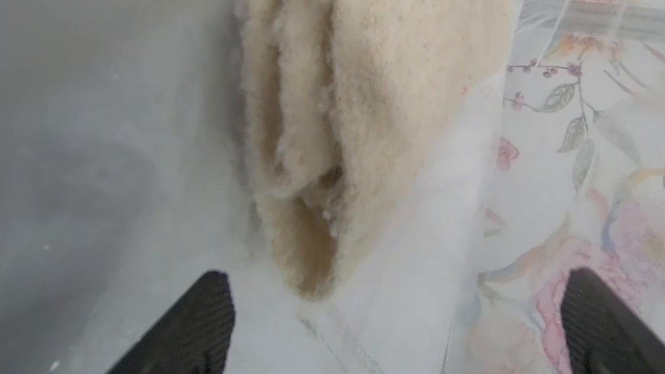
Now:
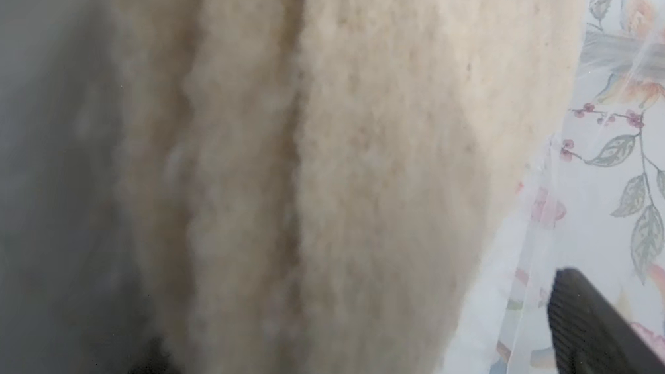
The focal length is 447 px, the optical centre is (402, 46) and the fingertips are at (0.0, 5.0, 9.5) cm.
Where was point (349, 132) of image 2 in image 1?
[358, 18]
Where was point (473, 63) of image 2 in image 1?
out of view
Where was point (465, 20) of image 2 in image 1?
out of view
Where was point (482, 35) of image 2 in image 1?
out of view
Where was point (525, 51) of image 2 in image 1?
out of view
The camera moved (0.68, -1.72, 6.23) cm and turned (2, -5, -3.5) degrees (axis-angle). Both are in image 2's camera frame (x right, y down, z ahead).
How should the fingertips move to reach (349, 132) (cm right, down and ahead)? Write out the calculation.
In image 1: (358, 18)
Lens distortion: small, but non-square pixels can throw off triangulation
Depth by eye ≈ 7.7 cm
Right of the camera = (x - centre x) * depth / focal length = (349 - 402) * 7.7 / 447 = -0.9 cm
Down from the camera = (y - centre y) * depth / focal length = (132 - 46) * 7.7 / 447 = 1.5 cm
Offset = (right, down, depth) - fingertips = (-0.9, 1.5, 7.7) - (0.0, 5.0, 9.5) = (-0.9, -3.5, -1.8) cm
Between the fingers? no
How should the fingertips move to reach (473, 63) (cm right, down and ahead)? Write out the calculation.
In image 1: out of view, so can't triangulate
Depth by eye ≈ 12.5 cm
Right of the camera = (x - centre x) * depth / focal length = (473 - 402) * 12.5 / 447 = 2.0 cm
Down from the camera = (y - centre y) * depth / focal length = (63 - 46) * 12.5 / 447 = 0.5 cm
Offset = (right, down, depth) - fingertips = (2.0, 0.5, 12.5) - (0.0, 5.0, 9.5) = (2.0, -4.5, 3.0) cm
Between the fingers? no
